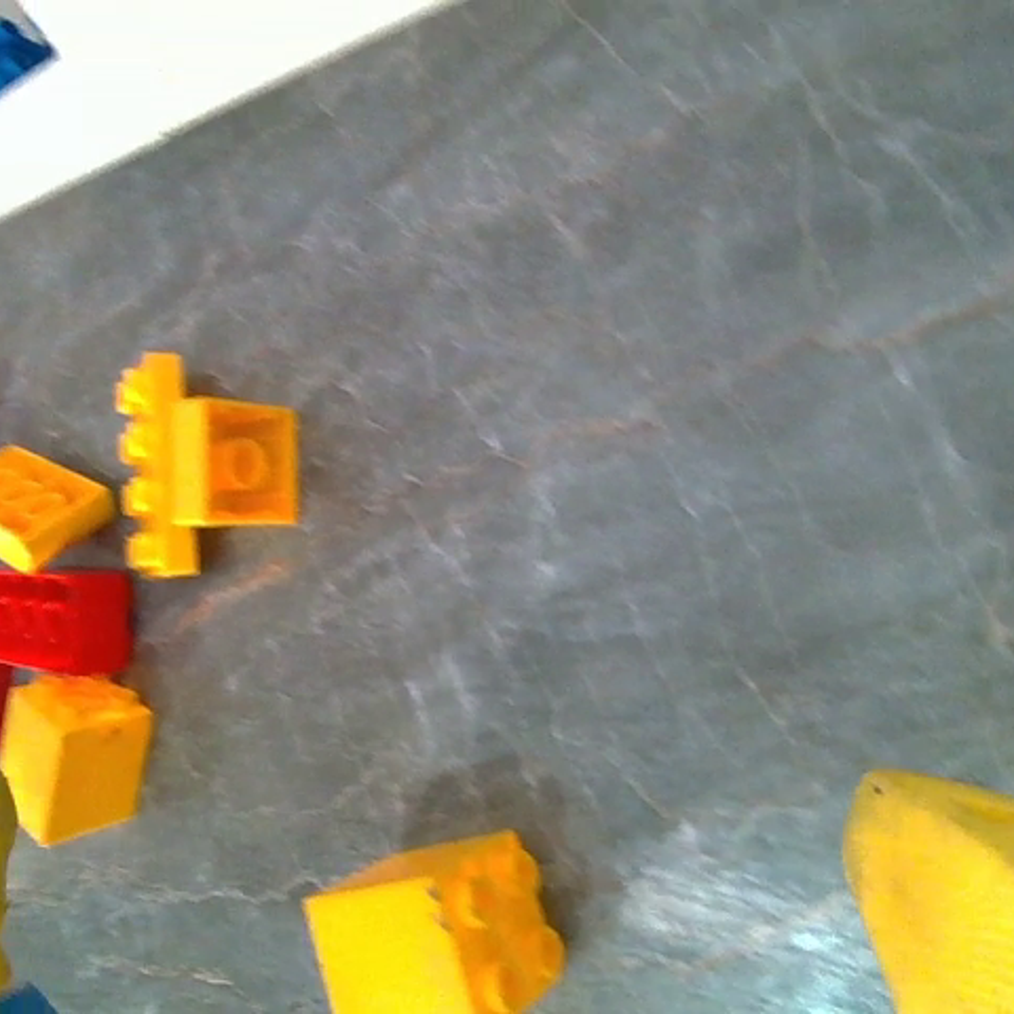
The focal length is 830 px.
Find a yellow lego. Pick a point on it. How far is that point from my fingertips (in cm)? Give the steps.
Where the fingertips would meet: at (432, 810), depth ~ 9.3 cm
Yellow lego: at (436, 930), depth ~ 16.0 cm
Forward = object depth - fingertip depth = 16.0 - 9.3 = 6.7 cm
Right of the fingertips ~ 0.1 cm
Down from the fingertips ~ 4.8 cm
Straight-line distance = sqrt(forward**2 + right**2 + down**2) = sqrt(6.7**2 + 0.1**2 + 4.8**2) = 8.2 cm
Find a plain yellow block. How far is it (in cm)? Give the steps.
Position in the image: (159, 550)
Opposite edges: (145, 353), (164, 574)
Size in pixels = sqrt((164 - 145)**2 + (574 - 353)**2) = 222 px
Real size ~ 6.4 cm
Depth = focal length * real size / size in pixels = 830 * 6.4 / 222 = 23.9 cm
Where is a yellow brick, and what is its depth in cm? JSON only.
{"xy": [24, 508], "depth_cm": 26.7}
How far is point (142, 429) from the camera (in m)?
0.237
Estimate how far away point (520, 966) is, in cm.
16.6
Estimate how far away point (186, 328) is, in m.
0.259
